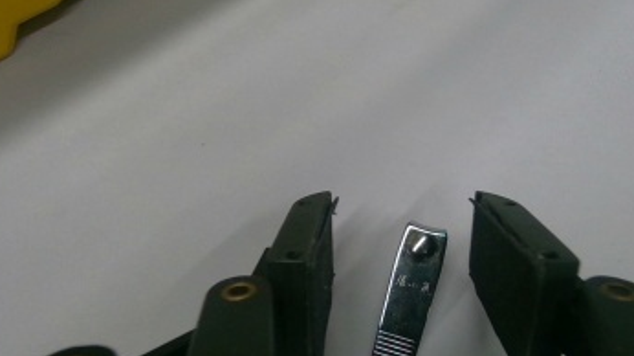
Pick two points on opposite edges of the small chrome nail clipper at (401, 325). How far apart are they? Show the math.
Real size: about 1.1 cm
Endpoints: (379, 320), (422, 331)
Size in the image = sqrt((422 - 379)^2 + (331 - 320)^2) = 44 px
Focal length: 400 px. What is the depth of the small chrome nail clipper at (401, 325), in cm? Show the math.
Distance = focal length * real size / size in the image = 400 * 1.1 / 44 = 10.0 cm
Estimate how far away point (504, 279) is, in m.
0.080
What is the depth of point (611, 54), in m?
0.155
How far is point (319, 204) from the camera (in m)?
0.092
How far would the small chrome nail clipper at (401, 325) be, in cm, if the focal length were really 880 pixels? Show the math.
Distance = focal length * real size / size in the image = 880 * 1.1 / 44 = 22.0 cm
